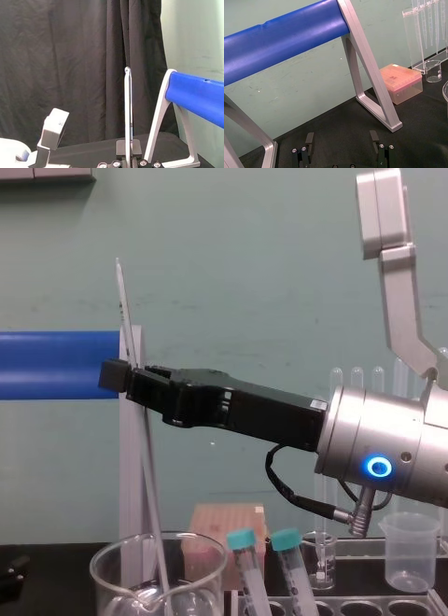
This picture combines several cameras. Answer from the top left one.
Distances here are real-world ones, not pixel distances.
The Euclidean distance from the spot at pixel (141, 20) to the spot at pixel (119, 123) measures 55.0 cm.
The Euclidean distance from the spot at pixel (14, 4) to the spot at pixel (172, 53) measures 103.9 cm.
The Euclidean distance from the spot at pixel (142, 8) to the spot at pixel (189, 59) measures 38.6 cm.
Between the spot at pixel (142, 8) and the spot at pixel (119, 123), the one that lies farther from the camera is the spot at pixel (119, 123).
